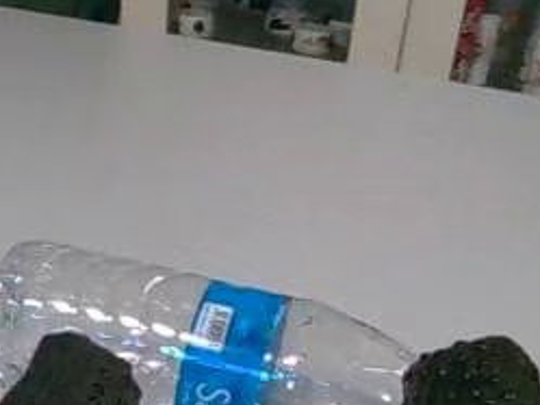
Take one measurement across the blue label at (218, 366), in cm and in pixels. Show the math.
True size ~ 2.5 cm
Edges: (183, 358), (270, 379)
Apparent size = sqrt((270 - 183)**2 + (379 - 358)**2) = 89 px
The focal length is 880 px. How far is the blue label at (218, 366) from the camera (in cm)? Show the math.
Depth = focal length * true size / apparent size = 880 * 2.5 / 89 = 24.7 cm
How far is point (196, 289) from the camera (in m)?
0.263
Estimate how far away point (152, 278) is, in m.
0.268
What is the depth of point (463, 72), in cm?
102.9
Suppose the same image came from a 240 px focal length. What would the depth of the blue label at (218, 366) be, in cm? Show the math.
Depth = focal length * true size / apparent size = 240 * 2.5 / 89 = 6.7 cm
